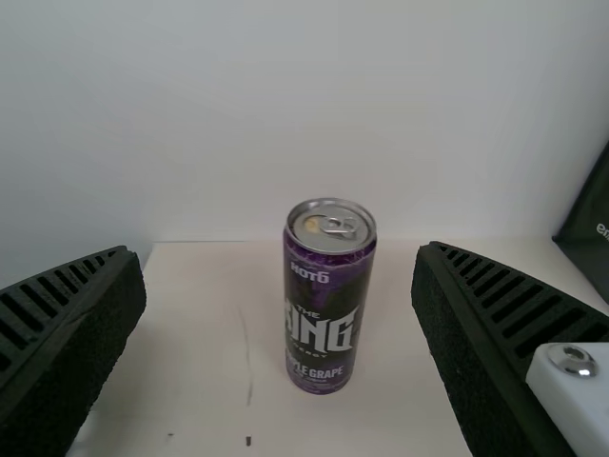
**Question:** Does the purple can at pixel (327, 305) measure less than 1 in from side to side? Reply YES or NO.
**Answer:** NO

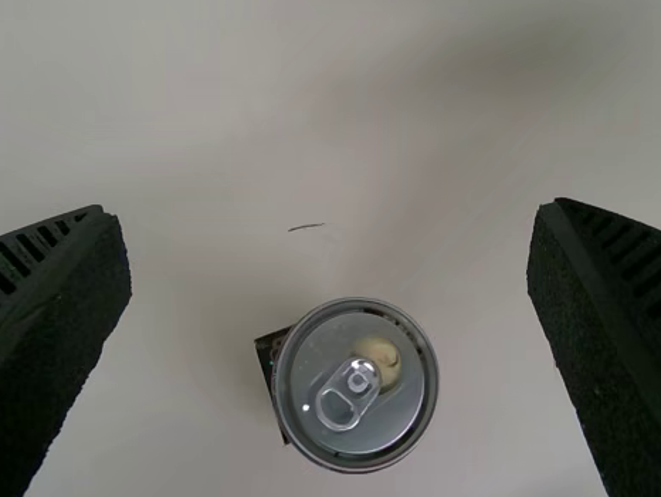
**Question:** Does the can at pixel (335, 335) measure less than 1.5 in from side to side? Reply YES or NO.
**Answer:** NO

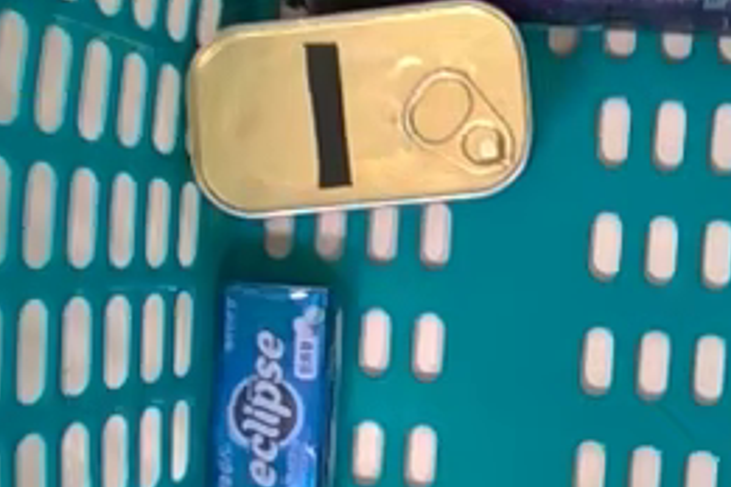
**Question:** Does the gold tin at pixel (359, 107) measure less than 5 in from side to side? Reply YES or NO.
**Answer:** YES

